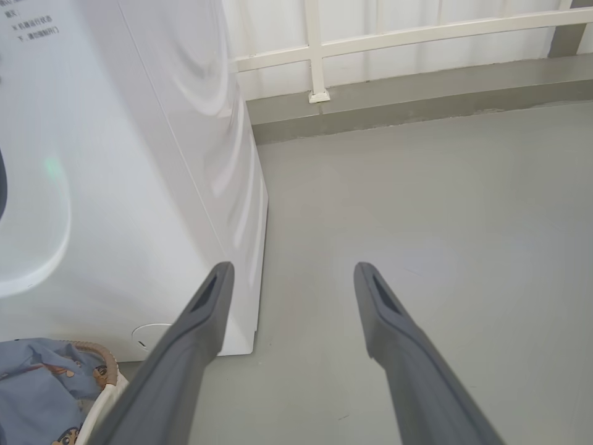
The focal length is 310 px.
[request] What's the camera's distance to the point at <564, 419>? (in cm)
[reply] about 36.2 cm
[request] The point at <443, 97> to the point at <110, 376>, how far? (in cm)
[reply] about 110.8 cm
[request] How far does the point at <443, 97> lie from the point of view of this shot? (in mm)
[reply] about 989 mm
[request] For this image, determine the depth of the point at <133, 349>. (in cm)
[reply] about 44.6 cm
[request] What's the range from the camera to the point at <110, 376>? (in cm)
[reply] about 33.4 cm
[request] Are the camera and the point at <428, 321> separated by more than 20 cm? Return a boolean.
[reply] true
